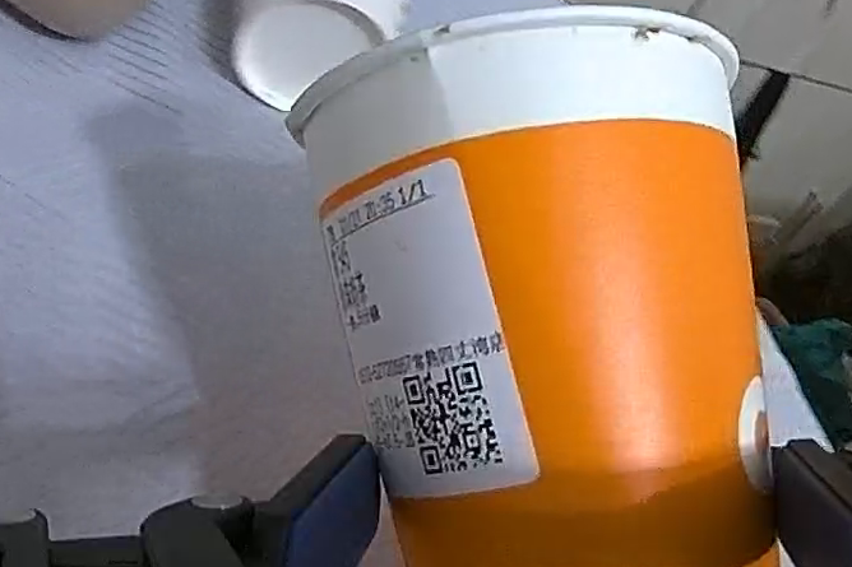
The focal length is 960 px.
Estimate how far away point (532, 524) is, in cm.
12.9
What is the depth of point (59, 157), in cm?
24.2
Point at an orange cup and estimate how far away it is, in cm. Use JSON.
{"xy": [524, 181], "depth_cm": 12.9}
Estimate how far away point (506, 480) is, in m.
0.130
